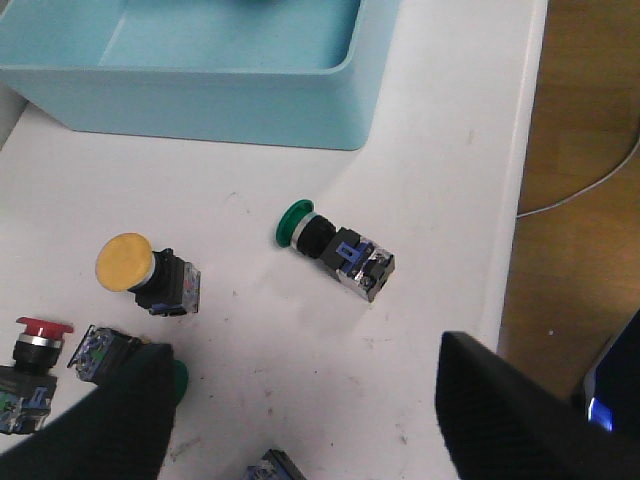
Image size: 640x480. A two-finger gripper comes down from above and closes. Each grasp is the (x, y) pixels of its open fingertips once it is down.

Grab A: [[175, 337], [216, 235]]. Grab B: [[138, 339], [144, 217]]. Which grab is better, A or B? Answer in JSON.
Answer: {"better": "B", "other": "misses"}

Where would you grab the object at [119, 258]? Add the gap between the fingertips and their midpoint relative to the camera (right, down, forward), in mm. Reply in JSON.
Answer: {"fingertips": [[121, 328], [173, 222]], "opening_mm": 76, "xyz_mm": [-114, 37, 328]}

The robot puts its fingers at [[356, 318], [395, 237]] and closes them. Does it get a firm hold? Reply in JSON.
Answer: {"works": true}

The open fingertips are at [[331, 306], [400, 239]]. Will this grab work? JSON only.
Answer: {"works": true}

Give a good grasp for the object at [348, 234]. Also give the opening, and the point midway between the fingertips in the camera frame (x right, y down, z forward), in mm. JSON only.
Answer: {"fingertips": [[339, 302], [382, 236]], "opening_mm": 53, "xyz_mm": [28, 34, 329]}

